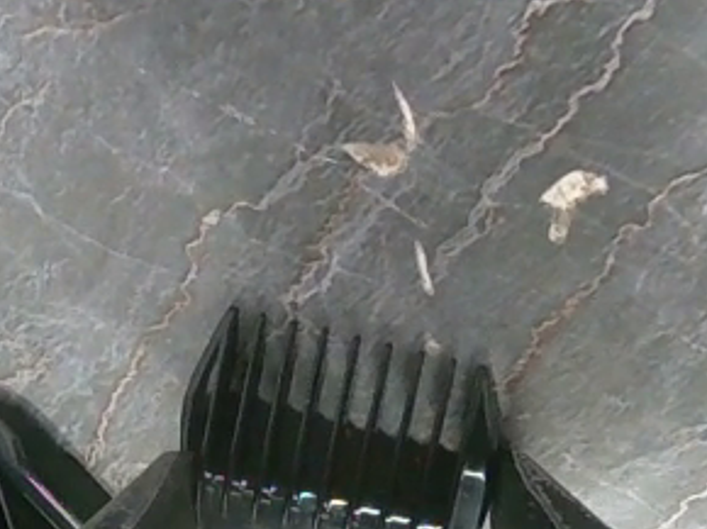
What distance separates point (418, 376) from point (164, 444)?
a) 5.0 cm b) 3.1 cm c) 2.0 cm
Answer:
a) 5.0 cm
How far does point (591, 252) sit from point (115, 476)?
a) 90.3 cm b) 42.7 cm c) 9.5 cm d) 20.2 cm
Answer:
c) 9.5 cm
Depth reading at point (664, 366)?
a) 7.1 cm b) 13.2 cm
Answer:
b) 13.2 cm
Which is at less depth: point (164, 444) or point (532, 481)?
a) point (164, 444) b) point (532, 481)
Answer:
b) point (532, 481)
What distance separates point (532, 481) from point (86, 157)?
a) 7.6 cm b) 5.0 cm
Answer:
a) 7.6 cm
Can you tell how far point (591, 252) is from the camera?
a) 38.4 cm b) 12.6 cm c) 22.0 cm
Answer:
b) 12.6 cm
